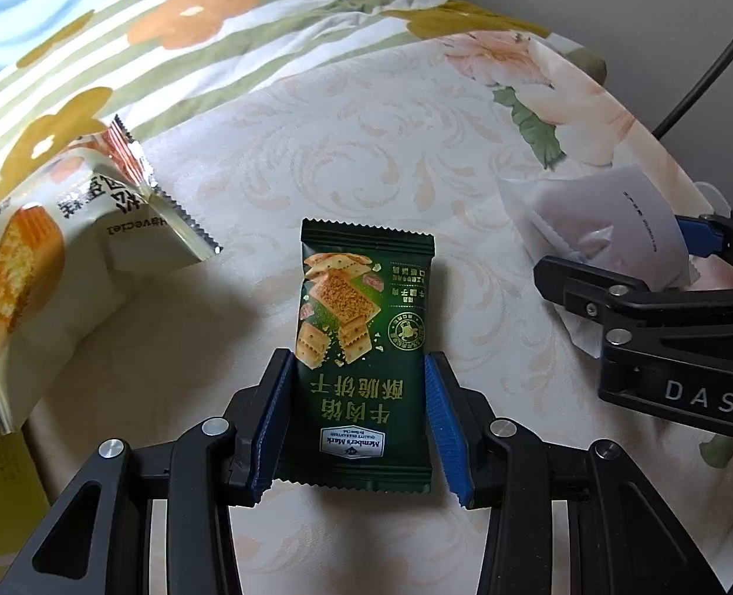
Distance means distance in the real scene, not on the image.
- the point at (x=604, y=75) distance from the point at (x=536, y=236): 0.505m.
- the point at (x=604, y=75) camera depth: 0.387m.
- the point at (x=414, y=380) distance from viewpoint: 0.111m.
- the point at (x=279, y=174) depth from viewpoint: 0.161m.
